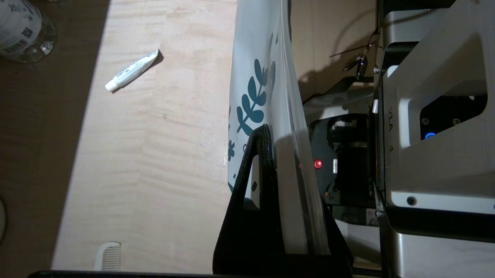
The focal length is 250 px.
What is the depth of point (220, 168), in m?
0.257
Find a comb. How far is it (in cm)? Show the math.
Position in the image: (108, 255)
Edges: (96, 256), (121, 256)
Apparent size = 121 - 96 = 25 px
Real size ≈ 2.6 cm
Depth = focal length × real size / apparent size = 250 × 2.6 / 25 = 26.0 cm
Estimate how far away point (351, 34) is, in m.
1.089
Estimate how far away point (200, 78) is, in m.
0.279
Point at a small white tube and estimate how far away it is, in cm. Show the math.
Position in the image: (131, 72)
Edges: (107, 89), (160, 52)
Apparent size = √((160 - 107)² + (89 - 52)²) = 65 px
Real size ≈ 7.2 cm
Depth = focal length × real size / apparent size = 250 × 7.2 / 65 = 27.7 cm
